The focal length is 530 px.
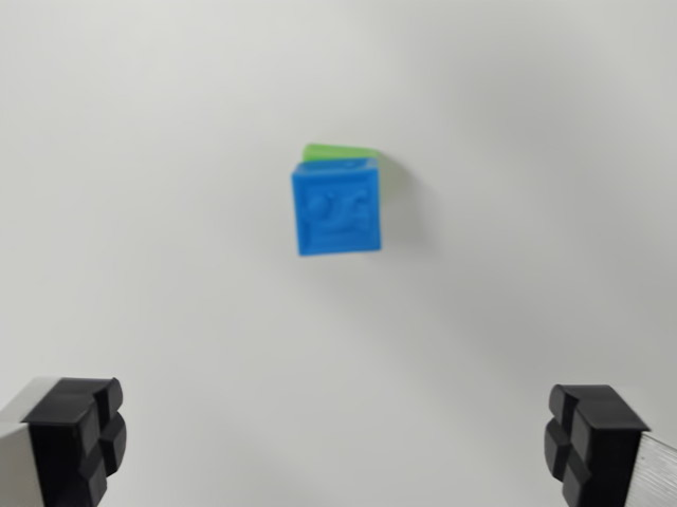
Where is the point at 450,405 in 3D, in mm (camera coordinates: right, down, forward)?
(94, 137, 490)

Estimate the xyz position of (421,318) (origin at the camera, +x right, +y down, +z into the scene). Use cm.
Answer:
(6.5, 5.5, 46.5)

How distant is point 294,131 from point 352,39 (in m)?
0.081

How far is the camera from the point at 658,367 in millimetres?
477

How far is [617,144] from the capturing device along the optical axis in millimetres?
423

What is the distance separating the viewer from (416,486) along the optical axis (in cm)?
51.4

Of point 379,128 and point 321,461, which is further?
point 321,461

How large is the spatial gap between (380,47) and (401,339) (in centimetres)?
24.1

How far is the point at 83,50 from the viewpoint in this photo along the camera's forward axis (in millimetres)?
404

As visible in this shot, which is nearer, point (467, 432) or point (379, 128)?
point (379, 128)

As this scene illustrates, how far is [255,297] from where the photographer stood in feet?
1.509

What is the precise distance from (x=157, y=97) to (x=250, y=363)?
0.235 m

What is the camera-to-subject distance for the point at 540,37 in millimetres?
401

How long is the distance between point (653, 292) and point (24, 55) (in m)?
0.537

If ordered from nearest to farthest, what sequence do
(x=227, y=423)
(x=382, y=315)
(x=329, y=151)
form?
1. (x=329, y=151)
2. (x=382, y=315)
3. (x=227, y=423)

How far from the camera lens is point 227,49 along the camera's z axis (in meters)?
0.403

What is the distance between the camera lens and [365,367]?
47.9 cm

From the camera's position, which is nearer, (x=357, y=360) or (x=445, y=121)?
(x=445, y=121)

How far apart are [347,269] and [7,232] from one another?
28.1 centimetres

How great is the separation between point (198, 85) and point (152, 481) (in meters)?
0.366

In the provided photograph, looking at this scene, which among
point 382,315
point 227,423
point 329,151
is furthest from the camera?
point 227,423

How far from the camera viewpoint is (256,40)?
15.82 inches

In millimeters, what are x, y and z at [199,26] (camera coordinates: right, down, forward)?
(-109, -169, 399)
